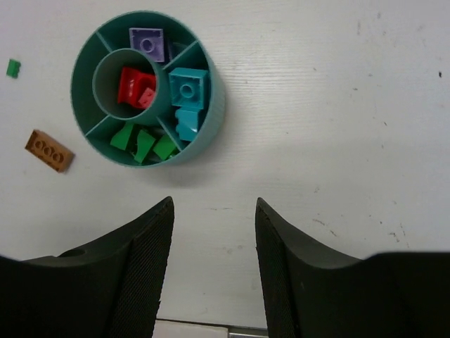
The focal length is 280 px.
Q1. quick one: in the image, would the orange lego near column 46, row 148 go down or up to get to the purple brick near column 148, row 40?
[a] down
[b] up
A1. b

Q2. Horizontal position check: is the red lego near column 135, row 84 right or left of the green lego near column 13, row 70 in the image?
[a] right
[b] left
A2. a

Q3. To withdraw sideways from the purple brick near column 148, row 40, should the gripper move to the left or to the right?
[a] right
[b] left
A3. a

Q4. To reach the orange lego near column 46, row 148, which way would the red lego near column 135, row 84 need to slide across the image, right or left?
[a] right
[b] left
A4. b

